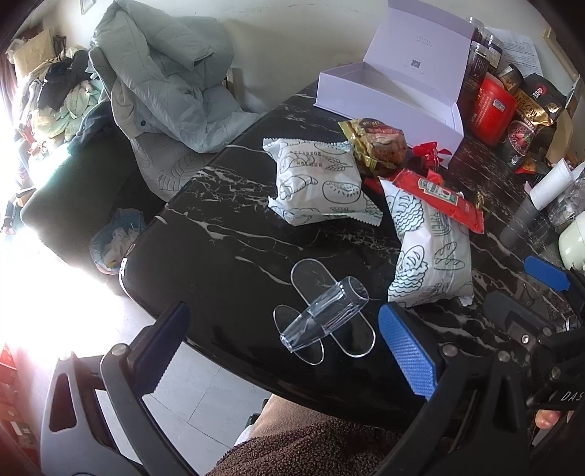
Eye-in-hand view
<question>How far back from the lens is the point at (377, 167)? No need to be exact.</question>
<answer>180 mm</answer>
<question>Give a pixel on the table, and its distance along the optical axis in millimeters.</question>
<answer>(227, 234), 177 mm</answer>
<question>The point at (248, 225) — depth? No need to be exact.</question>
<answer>182 mm</answer>
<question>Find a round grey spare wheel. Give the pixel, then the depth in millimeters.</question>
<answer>not in view</answer>
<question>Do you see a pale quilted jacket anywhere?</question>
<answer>yes</answer>
